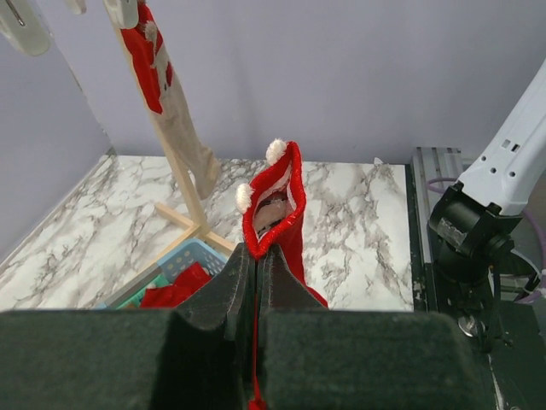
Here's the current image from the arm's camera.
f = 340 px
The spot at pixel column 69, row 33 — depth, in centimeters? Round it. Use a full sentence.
In this image, the depth of the spot at pixel column 69, row 33 is roughly 68 cm.
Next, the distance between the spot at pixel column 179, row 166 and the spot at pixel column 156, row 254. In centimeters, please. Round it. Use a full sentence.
The direct distance between the spot at pixel column 179, row 166 and the spot at pixel column 156, row 254 works out to 19 cm.
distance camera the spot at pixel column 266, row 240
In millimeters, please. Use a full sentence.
The camera sees the spot at pixel column 266, row 240 at a depth of 130 mm.
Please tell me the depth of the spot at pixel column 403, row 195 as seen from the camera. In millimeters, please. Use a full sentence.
The spot at pixel column 403, row 195 sits 617 mm from the camera.
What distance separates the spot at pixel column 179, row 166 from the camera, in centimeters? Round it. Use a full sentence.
From the lens, the spot at pixel column 179, row 166 is about 48 cm away.
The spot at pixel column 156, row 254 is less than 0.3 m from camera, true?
no
